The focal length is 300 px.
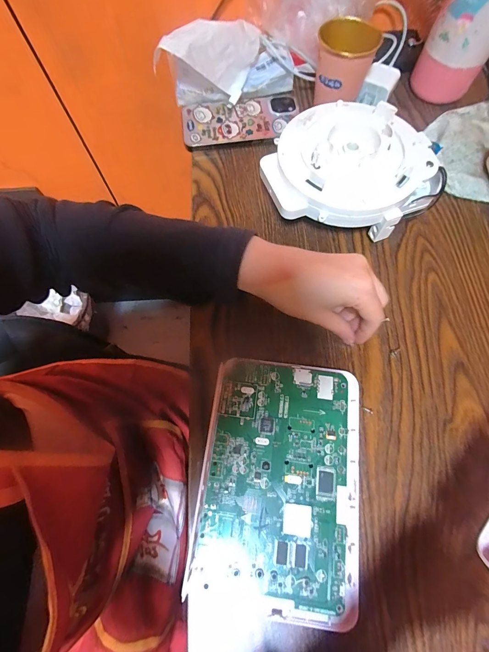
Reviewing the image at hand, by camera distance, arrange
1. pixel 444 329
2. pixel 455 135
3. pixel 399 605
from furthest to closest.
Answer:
pixel 455 135 > pixel 444 329 > pixel 399 605

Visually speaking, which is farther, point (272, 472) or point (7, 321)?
point (7, 321)

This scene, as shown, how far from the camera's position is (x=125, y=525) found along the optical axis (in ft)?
1.077

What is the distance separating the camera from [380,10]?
37.4 centimetres

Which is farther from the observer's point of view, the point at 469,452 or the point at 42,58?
the point at 42,58

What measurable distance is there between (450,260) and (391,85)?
0.223m

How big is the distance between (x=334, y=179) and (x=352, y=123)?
0.210ft

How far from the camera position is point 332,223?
0.929 ft

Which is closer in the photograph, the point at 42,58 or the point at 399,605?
the point at 399,605

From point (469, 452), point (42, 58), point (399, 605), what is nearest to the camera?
point (399, 605)

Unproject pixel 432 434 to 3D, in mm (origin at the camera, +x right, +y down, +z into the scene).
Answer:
(158, 91, 253)

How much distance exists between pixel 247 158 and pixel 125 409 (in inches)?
13.57

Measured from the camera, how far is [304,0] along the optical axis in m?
0.356

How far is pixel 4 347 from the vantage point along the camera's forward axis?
1.654ft

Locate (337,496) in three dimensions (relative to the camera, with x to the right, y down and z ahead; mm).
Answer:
(71, 130, 231)

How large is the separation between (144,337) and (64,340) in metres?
0.533

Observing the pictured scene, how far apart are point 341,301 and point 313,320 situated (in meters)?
0.033

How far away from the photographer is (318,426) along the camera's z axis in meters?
0.247

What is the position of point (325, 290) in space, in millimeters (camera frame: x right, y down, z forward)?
(59, -26, 223)

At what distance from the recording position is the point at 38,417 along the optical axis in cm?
30.5

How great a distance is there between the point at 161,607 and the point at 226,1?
0.732 metres

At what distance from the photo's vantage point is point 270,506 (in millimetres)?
229

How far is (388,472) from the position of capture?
9.64 inches
